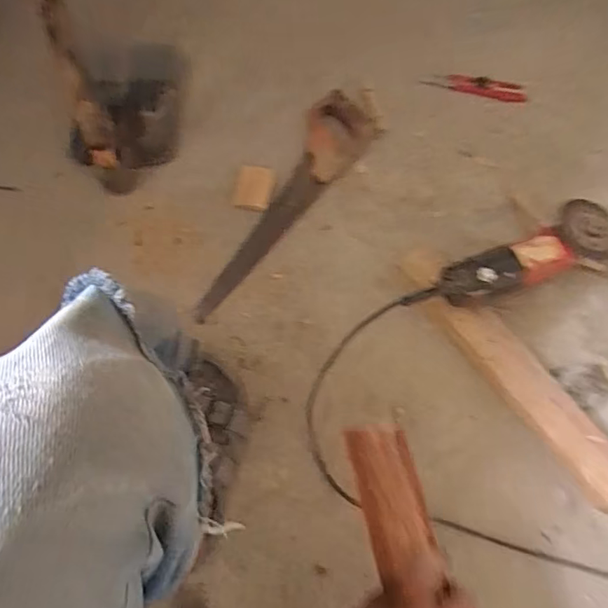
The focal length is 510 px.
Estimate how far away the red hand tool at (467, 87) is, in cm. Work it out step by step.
Edge pixels: (425, 80), (527, 101)
Actual size parallel to the image plane ≈ 18.0 cm
Size in the image = √((527 − 425)² + (101 − 80)²) = 104 px
Distance = focal length × actual size / size in the image = 510 × 18.0 / 104 = 88.3 cm
